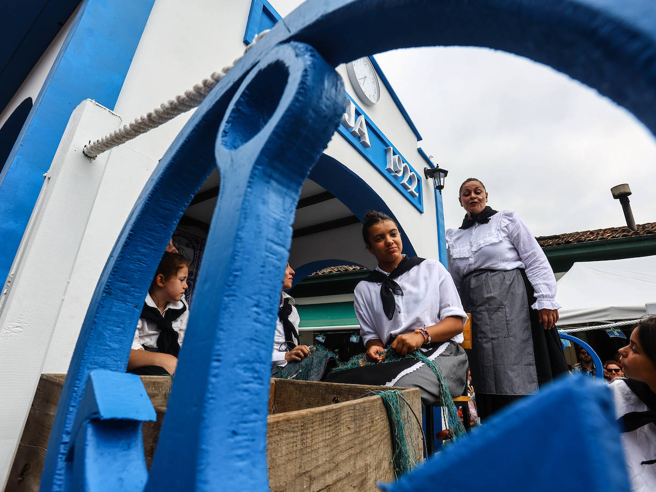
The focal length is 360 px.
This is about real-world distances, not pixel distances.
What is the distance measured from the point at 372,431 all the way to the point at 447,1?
26.8 inches

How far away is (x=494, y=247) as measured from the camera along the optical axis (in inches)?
76.1

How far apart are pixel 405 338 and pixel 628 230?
25.1 feet

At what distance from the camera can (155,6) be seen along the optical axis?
5.79ft

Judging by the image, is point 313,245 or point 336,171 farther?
point 313,245

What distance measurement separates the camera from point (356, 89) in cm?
331

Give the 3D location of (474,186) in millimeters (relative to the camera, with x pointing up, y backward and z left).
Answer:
(360, -2185, -888)

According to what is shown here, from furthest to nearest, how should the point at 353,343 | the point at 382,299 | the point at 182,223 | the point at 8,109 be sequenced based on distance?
the point at 353,343 → the point at 182,223 → the point at 8,109 → the point at 382,299

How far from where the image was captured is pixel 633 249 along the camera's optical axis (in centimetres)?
642

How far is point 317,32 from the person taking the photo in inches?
14.2

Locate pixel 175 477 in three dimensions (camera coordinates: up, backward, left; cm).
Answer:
(-16, -25, 11)

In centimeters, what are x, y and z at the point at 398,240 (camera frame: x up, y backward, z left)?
(3, -178, -35)

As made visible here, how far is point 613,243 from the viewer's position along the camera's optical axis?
649 cm

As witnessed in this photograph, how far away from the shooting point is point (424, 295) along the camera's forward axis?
5.20 feet

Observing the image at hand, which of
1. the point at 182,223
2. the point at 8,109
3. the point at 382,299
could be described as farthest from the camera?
the point at 182,223

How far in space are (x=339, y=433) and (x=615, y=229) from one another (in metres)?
8.74

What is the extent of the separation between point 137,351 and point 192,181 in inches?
42.9

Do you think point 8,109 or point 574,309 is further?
point 574,309

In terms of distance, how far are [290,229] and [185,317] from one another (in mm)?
1613

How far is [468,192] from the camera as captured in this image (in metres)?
2.19

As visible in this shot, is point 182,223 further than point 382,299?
Yes

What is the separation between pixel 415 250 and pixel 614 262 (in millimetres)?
4330

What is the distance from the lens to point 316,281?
717 cm
